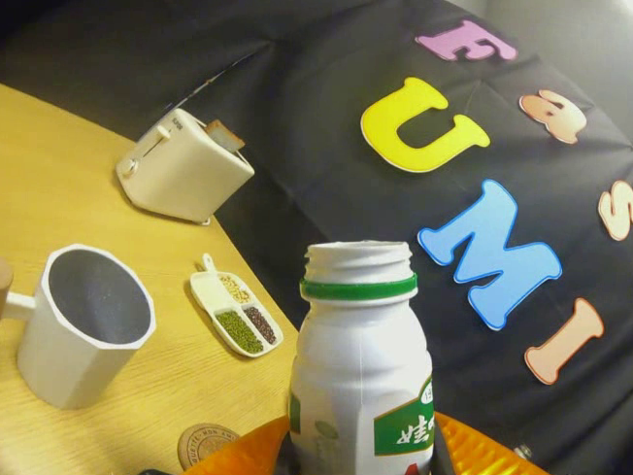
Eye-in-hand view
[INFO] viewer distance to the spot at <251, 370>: 41cm.
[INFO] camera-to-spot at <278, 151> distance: 98cm.
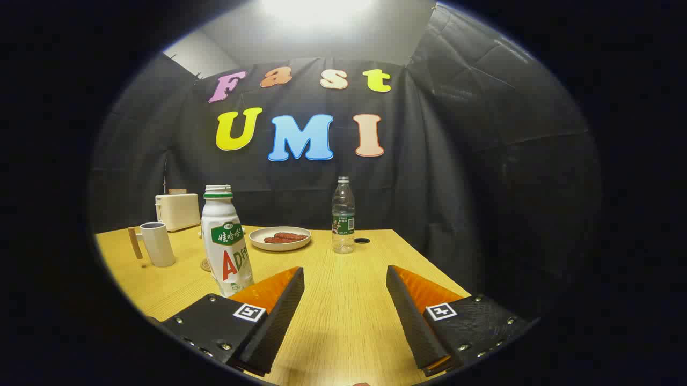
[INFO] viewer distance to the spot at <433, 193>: 80cm.
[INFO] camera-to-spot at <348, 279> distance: 30cm.
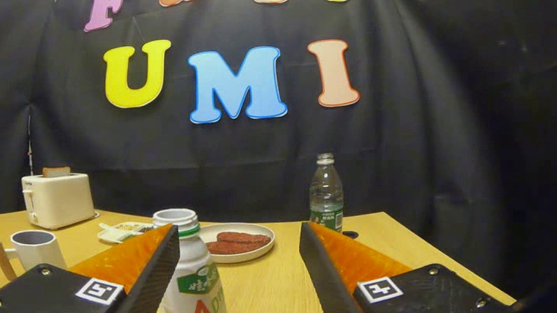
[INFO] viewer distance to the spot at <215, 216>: 92cm.
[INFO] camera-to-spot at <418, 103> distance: 80cm.
